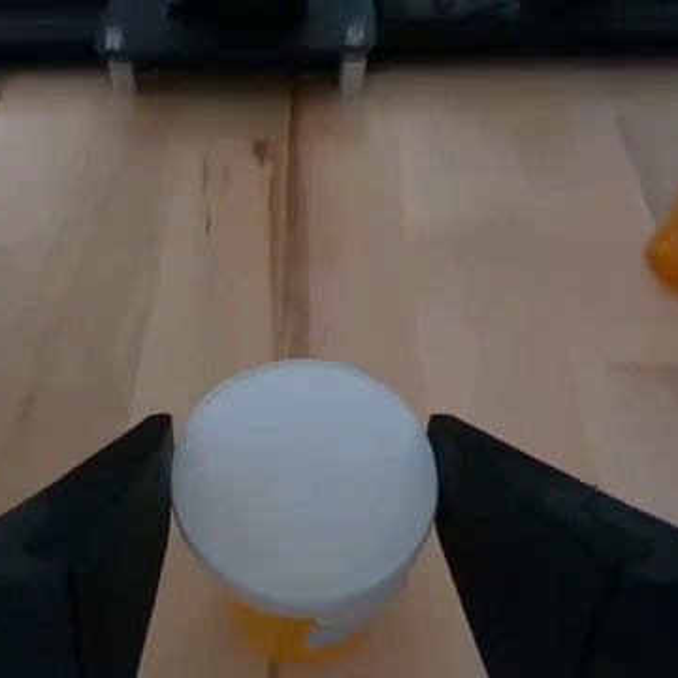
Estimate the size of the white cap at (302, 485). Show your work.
Physical span ~ 4.3 cm
Edge pixels: (191, 420), (416, 553)
Apparent span = sqrt((416 - 191)**2 + (553 - 420)**2) = 261 px
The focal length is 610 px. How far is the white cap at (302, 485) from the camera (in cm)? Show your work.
Distance = focal length * physical span / apparent span = 610 * 4.3 / 261 = 10.0 cm
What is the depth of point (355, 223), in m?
0.235
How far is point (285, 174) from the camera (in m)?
0.253
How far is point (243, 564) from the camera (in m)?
0.094
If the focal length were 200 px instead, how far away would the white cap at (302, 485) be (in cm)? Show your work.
Distance = focal length * physical span / apparent span = 200 * 4.3 / 261 = 3.3 cm
